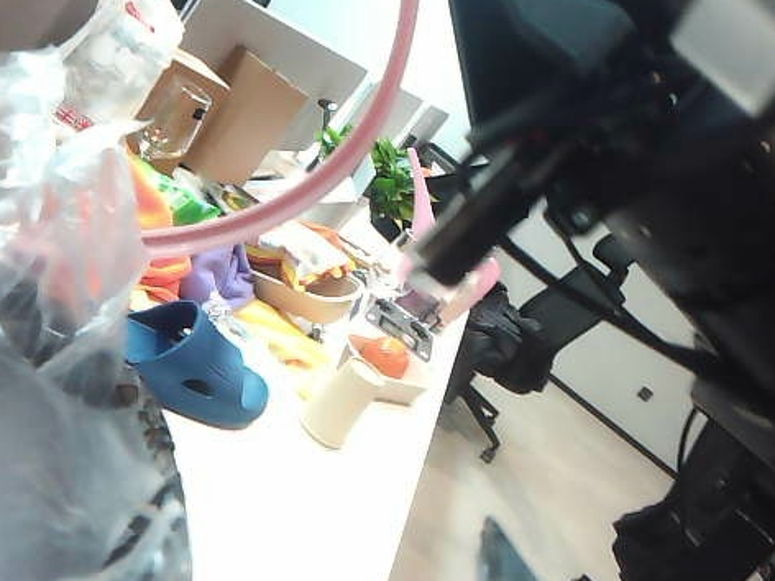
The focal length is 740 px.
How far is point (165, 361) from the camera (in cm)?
75.8
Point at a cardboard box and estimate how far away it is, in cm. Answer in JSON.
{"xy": [261, 105], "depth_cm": 137.0}
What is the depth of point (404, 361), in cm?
114.1
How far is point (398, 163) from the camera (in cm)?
164.4
